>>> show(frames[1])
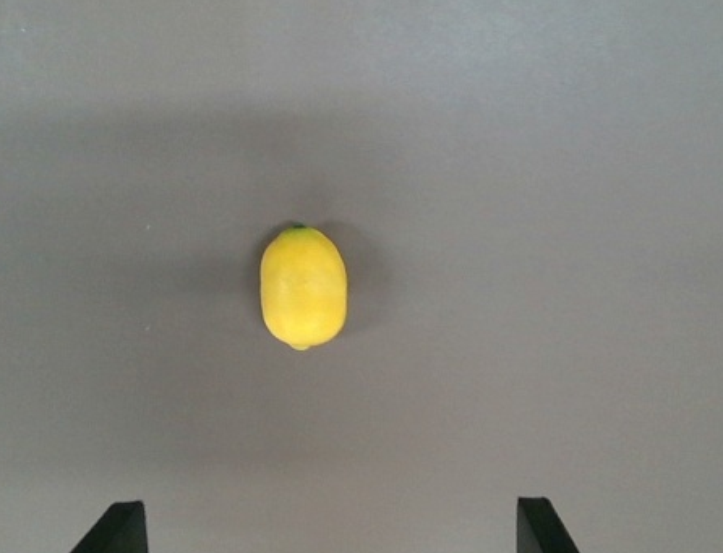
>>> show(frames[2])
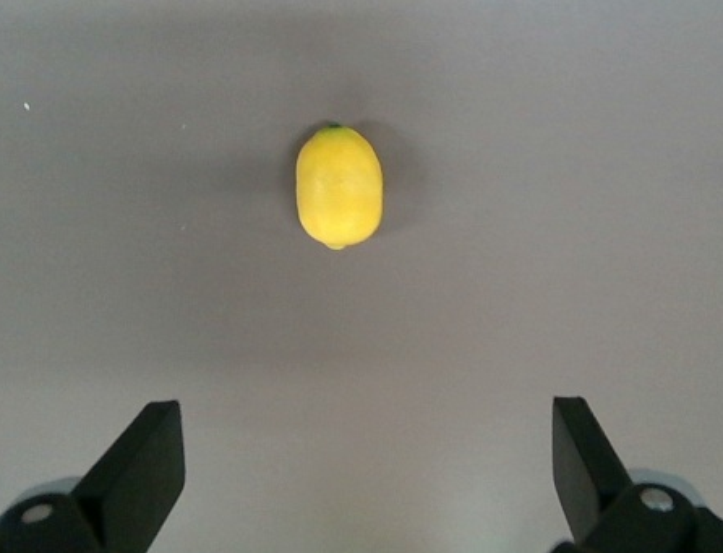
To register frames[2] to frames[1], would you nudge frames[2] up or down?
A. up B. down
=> B.
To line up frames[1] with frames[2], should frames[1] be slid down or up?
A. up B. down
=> A.
